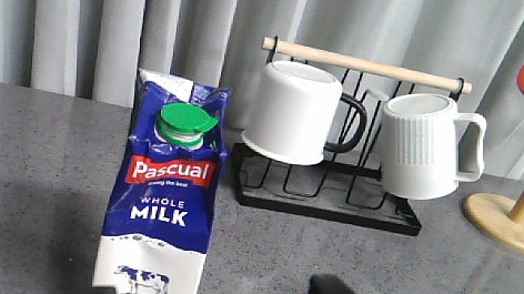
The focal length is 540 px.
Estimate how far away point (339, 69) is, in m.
0.64
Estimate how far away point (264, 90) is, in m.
0.57
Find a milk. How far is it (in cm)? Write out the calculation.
Location: (159, 226)
Edge pixels: (108, 204), (211, 228)
Apparent size = √((211 - 108)² + (228 - 204)²) = 106 px
Real size ≈ 6.8 cm
Depth = focal length × real size / apparent size = 540 × 6.8 / 106 = 34.6 cm
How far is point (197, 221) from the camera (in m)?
0.36
